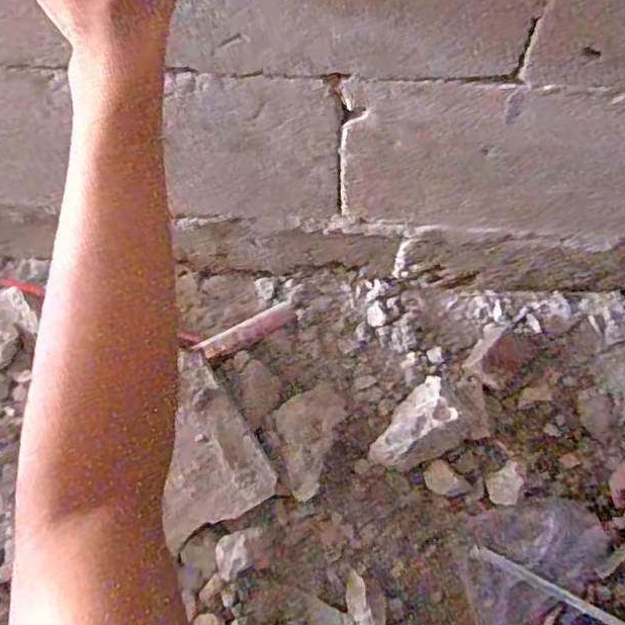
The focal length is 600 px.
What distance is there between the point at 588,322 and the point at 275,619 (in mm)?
480

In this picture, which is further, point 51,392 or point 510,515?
point 510,515

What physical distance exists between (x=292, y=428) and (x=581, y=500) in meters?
0.32

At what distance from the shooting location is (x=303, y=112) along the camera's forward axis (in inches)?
18.28

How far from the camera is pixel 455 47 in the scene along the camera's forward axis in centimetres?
39.3

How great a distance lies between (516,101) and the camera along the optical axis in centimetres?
43.4

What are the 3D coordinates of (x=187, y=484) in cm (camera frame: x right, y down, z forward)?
(-12.5, 17.1, 62.8)

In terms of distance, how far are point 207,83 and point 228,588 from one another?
0.47 meters

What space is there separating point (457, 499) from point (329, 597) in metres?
0.17

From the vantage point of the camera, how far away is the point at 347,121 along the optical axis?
468 millimetres

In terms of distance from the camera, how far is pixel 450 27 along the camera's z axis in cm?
37.9

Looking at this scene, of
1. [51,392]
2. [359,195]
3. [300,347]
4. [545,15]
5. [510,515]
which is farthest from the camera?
[300,347]

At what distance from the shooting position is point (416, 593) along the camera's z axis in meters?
0.64

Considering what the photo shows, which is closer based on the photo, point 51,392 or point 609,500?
point 51,392

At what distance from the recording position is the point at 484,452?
26.67 inches

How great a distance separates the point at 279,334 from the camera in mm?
727

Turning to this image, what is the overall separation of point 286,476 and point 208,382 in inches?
5.06

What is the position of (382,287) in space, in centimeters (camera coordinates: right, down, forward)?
(8.7, -3.2, 73.8)

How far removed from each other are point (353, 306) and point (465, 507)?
0.26 metres

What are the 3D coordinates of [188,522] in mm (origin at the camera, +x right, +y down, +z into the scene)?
(-122, 206, 622)

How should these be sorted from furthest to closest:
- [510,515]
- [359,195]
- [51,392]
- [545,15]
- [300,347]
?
1. [300,347]
2. [510,515]
3. [359,195]
4. [545,15]
5. [51,392]

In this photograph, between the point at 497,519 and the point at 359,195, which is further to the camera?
the point at 497,519

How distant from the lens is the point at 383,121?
18.29 inches
